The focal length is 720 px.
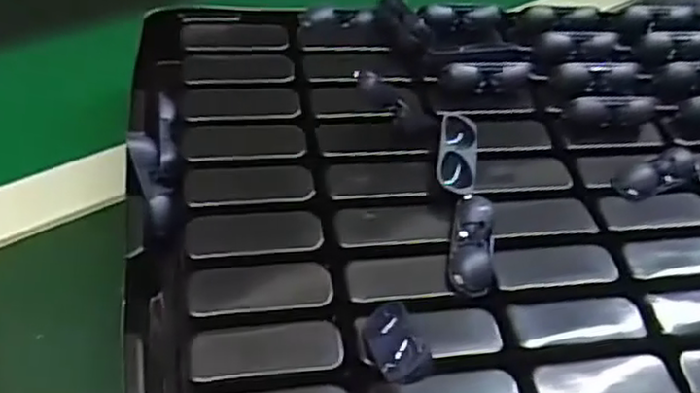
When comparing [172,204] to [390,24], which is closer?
[172,204]

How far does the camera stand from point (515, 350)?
31.5cm

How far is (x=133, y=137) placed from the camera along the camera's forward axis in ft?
1.21

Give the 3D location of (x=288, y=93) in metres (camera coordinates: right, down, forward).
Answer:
(-0.036, -0.059, 0.414)

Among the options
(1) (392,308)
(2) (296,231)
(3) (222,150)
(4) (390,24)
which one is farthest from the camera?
(4) (390,24)

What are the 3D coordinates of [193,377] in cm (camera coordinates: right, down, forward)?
(-6.4, 7.5, 29.4)

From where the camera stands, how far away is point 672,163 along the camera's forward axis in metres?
0.40

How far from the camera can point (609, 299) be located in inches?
13.48

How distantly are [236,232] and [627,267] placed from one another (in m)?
0.19

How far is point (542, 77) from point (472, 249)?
0.16 m

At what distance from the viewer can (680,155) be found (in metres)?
0.40

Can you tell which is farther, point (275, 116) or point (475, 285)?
point (275, 116)

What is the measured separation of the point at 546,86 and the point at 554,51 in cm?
3.1

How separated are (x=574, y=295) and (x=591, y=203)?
65mm

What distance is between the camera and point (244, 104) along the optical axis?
40.8cm

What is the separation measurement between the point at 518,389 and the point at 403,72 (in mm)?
218

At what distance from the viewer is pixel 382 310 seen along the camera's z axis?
31.4 centimetres

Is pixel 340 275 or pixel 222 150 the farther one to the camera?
pixel 222 150

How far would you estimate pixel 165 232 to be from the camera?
370 mm

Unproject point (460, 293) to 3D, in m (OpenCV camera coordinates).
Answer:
(0.051, 0.045, 0.333)

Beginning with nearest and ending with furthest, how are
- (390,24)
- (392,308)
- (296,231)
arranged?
(392,308)
(296,231)
(390,24)

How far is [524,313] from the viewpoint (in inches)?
12.97

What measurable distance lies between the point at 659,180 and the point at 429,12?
0.17 metres
